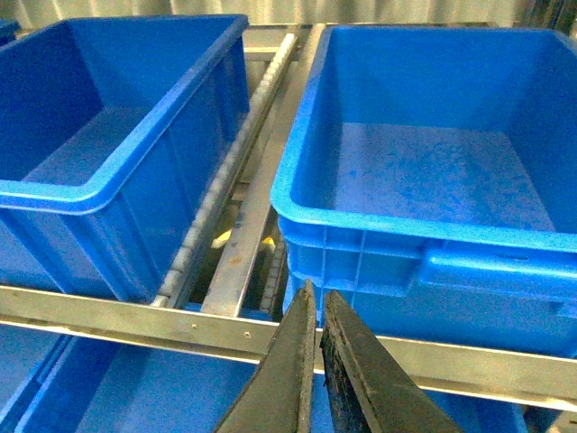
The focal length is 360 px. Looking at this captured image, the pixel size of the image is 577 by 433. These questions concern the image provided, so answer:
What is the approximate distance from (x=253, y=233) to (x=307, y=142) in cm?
14.7

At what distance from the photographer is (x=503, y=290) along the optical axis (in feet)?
0.739

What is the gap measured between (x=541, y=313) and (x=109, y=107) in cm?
82.3

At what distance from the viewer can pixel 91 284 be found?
37.2cm

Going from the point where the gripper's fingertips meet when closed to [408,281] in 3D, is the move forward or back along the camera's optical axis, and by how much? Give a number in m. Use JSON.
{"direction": "forward", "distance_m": 0.157}

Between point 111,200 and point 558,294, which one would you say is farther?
point 111,200

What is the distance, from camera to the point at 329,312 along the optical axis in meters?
0.087

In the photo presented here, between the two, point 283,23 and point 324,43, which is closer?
point 324,43

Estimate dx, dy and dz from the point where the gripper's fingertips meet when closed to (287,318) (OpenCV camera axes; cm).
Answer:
(-0.8, 0.0, -1.7)

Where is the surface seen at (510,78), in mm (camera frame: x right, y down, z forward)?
(351, -226, 560)

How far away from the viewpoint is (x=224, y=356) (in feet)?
1.213

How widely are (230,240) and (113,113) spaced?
513 mm

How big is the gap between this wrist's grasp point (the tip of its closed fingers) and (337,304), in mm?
12

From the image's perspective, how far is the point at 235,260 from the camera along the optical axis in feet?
1.344

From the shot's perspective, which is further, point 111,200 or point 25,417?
point 25,417

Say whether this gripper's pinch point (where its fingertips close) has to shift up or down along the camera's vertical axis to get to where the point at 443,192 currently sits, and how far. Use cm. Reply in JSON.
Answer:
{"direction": "up", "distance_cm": 6.4}

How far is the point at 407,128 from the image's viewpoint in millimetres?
651

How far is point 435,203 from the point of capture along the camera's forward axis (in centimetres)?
50.0

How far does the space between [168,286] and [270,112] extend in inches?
20.50

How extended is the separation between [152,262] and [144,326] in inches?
2.60

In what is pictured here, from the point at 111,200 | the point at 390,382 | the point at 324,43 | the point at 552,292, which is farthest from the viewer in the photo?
the point at 324,43

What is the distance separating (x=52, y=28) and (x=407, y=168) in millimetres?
665

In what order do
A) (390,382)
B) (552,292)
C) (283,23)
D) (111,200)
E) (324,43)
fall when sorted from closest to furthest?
(390,382) → (552,292) → (111,200) → (324,43) → (283,23)

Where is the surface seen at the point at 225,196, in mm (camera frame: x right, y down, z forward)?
(-96, -38, 555)

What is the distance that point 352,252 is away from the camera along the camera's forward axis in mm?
247

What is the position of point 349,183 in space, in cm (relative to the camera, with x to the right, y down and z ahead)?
(9.1, -5.6, 53.8)

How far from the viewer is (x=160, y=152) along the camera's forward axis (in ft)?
1.212
